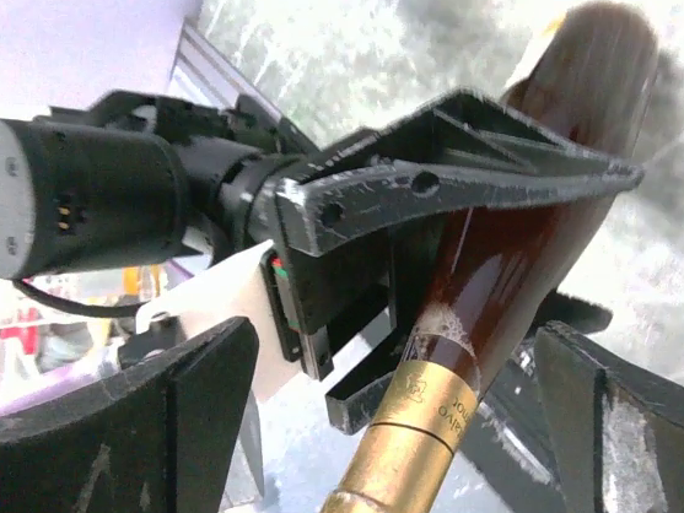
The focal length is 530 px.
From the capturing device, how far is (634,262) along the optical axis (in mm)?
330

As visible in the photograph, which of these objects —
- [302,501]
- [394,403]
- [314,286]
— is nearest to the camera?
[394,403]

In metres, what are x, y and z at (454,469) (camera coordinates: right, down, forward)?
(0.099, 0.187, 0.455)

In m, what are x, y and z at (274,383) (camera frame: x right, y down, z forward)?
(-0.025, 0.048, 0.206)

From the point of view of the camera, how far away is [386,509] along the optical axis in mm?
138

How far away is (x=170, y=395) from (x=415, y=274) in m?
0.141

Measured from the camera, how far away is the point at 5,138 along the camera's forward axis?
0.637 feet

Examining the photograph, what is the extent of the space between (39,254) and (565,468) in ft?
0.583

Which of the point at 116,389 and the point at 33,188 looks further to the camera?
the point at 33,188

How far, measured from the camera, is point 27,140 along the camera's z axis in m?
0.191

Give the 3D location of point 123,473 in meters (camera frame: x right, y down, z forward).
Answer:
(-0.033, 0.034, 0.087)

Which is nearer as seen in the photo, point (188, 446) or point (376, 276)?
point (188, 446)

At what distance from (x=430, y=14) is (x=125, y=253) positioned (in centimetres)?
34.9

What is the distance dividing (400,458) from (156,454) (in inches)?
2.83

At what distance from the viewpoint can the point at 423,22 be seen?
457 millimetres

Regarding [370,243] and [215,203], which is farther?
[215,203]

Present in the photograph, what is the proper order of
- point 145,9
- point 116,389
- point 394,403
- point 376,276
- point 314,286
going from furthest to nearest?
point 145,9, point 376,276, point 314,286, point 394,403, point 116,389

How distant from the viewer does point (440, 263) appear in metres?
0.197

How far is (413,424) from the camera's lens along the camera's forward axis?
152 millimetres

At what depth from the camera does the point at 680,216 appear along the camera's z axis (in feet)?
1.004

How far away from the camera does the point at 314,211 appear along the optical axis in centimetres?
15.7

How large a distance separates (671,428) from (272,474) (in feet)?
2.220

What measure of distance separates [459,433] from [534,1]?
34.1 cm
